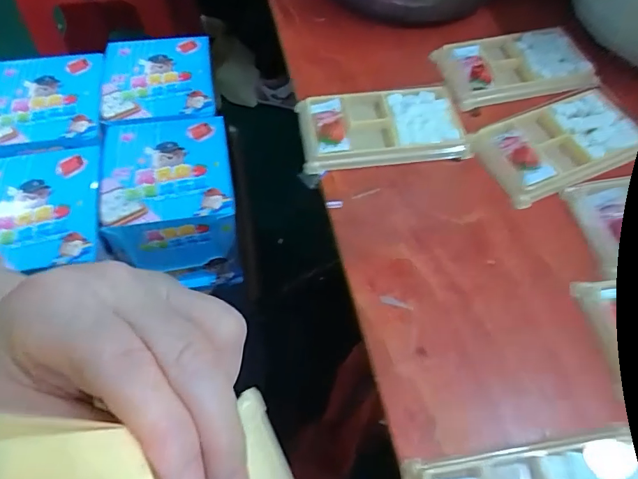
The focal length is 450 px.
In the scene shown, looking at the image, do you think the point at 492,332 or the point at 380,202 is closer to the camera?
the point at 492,332

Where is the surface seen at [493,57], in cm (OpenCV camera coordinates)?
(17.0, -17.7, 44.3)

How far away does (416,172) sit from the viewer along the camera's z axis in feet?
1.245

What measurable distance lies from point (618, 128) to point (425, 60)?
180mm

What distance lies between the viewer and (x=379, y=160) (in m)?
0.376

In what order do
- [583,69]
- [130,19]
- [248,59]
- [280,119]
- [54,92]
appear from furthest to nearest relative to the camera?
1. [280,119]
2. [248,59]
3. [130,19]
4. [54,92]
5. [583,69]

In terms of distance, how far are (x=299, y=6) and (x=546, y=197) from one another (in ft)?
1.040

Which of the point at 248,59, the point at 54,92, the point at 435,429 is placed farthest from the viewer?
the point at 248,59

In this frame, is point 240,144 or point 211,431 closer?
point 211,431

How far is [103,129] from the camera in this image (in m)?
0.593

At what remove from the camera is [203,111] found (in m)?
0.602

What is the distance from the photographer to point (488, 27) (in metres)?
0.468

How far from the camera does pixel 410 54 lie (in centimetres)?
44.6

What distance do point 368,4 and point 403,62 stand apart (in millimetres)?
74

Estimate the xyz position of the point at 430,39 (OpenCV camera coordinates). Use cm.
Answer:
(11.2, -20.1, 45.6)

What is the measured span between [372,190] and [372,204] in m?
0.014

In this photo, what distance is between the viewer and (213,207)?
0.516 m

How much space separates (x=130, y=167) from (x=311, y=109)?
25.7cm

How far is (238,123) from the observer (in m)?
1.295

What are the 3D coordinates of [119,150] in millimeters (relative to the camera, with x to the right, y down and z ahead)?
(-245, -109, 556)

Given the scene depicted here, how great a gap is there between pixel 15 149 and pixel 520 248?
583 mm

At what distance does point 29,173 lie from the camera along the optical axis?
541 millimetres

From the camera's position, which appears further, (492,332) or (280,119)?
(280,119)
